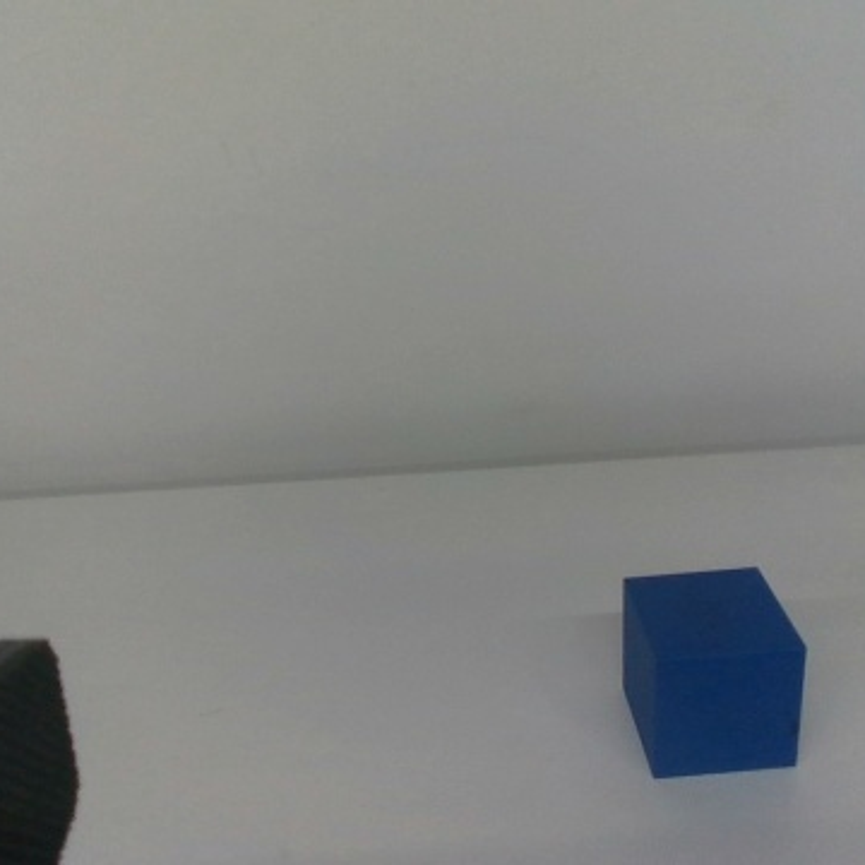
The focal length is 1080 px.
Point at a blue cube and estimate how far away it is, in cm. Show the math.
Position in the image: (714, 645)
Endpoints: (706, 574), (722, 770)
Apparent size = sqrt((722 - 706)**2 + (770 - 574)**2) = 197 px
Physical size ~ 6.7 cm
Depth = focal length * physical size / apparent size = 1080 * 6.7 / 197 = 36.7 cm
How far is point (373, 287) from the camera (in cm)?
59.7
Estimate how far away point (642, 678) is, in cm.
37.8
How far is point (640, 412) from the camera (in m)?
0.636
